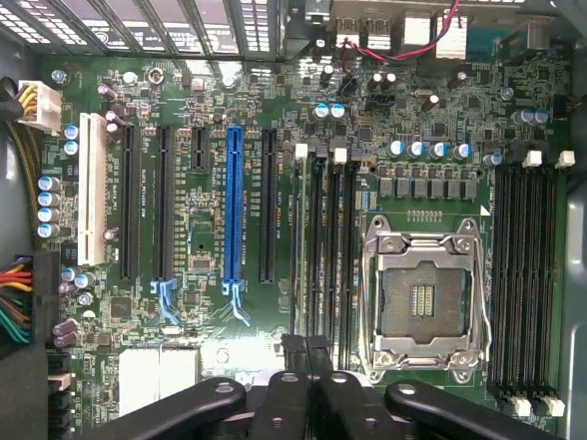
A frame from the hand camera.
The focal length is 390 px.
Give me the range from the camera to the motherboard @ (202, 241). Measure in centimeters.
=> Approximately 23.6 centimeters.
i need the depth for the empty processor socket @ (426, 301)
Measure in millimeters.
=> It's 240 millimeters away.
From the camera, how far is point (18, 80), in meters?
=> Roughly 0.219 meters.
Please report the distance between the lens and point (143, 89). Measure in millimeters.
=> I'd say 234 millimeters.
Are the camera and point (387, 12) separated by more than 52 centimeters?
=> No
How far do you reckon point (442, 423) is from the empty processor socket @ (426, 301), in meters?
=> Straight line: 0.157 meters.
